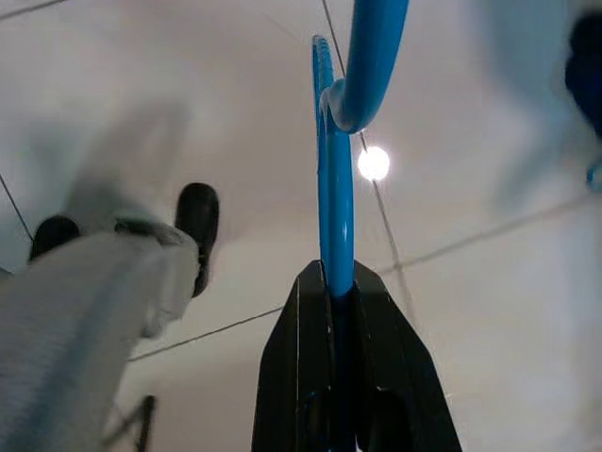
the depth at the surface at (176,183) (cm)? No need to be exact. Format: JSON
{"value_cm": 63}
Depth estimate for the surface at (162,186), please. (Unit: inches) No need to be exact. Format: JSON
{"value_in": 25}
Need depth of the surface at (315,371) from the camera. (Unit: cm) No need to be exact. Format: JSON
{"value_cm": 7}
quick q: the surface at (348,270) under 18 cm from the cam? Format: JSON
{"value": true}
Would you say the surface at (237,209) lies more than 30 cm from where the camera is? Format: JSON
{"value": true}
